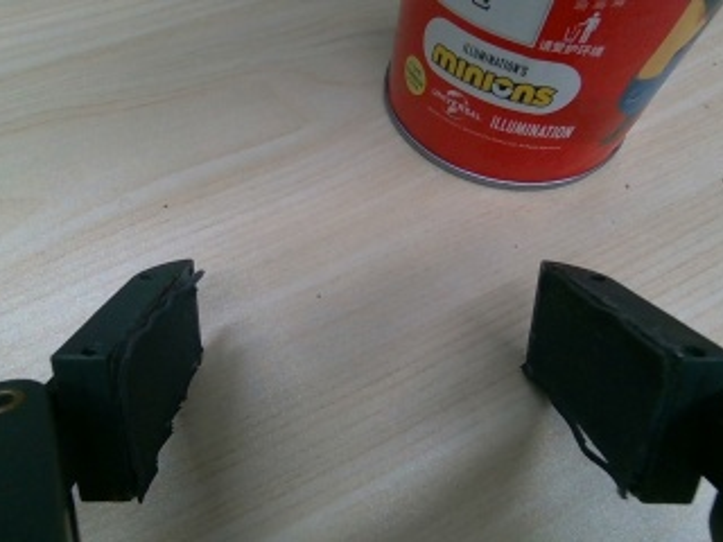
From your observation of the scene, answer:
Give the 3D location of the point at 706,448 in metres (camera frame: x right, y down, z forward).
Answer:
(0.043, 0.022, 0.064)

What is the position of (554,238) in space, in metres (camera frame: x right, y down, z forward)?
(0.047, -0.008, 0.123)

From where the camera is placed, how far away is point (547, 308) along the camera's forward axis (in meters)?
0.09

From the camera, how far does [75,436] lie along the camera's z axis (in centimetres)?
5.8

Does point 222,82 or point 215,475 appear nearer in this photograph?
point 215,475

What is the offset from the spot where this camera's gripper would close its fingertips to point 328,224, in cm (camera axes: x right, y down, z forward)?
(-0.9, -1.9, 0.7)

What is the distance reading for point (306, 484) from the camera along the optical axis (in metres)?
0.09

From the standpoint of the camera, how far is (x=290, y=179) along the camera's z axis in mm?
127

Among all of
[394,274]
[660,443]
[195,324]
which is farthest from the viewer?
[394,274]

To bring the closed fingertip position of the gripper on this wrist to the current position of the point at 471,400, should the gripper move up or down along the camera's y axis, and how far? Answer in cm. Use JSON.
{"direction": "down", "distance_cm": 1.9}

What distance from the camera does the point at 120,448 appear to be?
2.33 inches

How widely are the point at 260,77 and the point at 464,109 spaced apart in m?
0.07

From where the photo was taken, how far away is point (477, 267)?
4.63 inches

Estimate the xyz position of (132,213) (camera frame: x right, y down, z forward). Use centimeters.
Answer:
(-5.7, -1.4, 11.8)

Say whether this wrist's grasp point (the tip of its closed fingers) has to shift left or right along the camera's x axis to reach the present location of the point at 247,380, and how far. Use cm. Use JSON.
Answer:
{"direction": "left", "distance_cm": 2.5}

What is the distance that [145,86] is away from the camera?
141 millimetres

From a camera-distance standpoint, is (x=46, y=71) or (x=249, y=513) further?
(x=46, y=71)

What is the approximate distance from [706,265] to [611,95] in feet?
0.16

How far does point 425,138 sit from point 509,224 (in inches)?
1.20

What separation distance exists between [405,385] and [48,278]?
84mm

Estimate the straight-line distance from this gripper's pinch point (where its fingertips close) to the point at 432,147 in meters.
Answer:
0.05

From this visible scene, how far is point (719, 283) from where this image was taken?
12.0cm

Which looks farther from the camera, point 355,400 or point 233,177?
point 233,177

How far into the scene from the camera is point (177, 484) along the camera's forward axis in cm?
9.0

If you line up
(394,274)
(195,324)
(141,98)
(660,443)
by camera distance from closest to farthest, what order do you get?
(660,443) → (195,324) → (394,274) → (141,98)

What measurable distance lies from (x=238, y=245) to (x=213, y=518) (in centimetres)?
5.9
